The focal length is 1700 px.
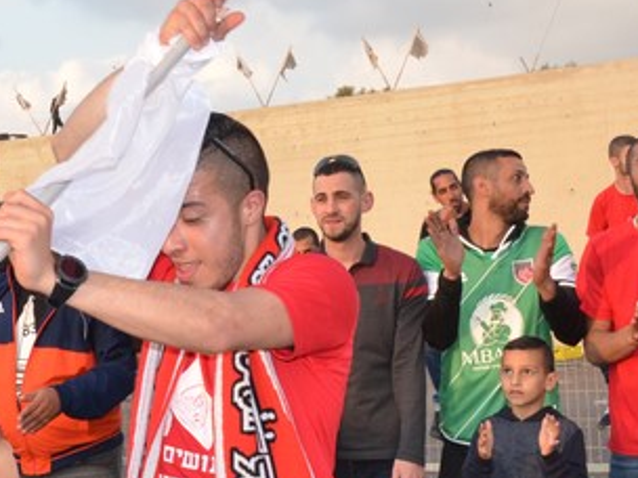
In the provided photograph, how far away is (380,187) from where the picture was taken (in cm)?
3387

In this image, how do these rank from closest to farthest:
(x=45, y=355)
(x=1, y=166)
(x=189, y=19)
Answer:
1. (x=189, y=19)
2. (x=45, y=355)
3. (x=1, y=166)

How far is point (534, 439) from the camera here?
23.0 feet

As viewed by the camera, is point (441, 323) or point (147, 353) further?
point (441, 323)

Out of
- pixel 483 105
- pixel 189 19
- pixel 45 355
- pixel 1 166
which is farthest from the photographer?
pixel 1 166

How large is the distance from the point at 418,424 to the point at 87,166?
3808 millimetres

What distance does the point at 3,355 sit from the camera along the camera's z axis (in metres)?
6.96

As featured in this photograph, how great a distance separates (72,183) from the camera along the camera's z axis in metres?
3.80

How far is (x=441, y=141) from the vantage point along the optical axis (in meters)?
33.1

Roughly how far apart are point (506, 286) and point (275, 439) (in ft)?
11.9

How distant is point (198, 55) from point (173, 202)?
14.1 inches

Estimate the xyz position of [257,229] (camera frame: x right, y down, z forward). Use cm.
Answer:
(-15, -2, 412)

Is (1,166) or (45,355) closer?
(45,355)

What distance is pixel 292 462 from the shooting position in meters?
3.93

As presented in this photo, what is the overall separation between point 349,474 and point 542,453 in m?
1.01

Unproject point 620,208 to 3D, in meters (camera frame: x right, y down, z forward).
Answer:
(2.14, -0.22, 12.51)

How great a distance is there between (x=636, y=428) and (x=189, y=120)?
11.6ft

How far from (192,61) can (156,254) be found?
48 centimetres

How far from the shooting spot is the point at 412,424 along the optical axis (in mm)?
7365

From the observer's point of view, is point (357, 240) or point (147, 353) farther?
point (357, 240)

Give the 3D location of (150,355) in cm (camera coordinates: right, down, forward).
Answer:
(-41, 28, 409)

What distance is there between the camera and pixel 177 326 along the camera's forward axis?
3.55 meters

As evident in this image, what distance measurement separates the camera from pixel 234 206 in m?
4.05
